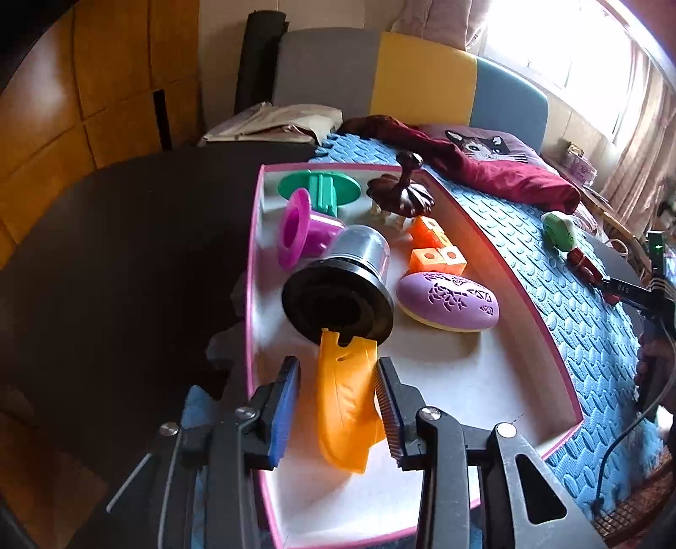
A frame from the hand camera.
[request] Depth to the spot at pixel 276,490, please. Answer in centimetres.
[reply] approx. 9.9 cm
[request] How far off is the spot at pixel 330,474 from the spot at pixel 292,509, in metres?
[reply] approx. 0.028 m
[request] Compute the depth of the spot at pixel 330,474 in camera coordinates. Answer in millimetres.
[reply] approx. 107 mm
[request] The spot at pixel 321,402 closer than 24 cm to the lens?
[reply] yep
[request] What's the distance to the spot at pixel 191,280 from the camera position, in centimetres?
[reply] approx. 19.5 cm
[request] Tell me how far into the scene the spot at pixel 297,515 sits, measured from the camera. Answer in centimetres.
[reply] approx. 9.1 cm
